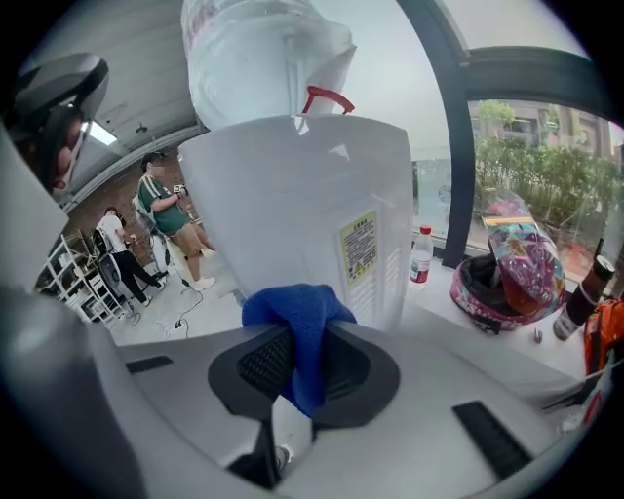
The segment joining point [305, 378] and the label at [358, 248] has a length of 0.129 m.
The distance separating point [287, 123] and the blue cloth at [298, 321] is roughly 0.132 m.
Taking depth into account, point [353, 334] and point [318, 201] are 0.094 m apart.
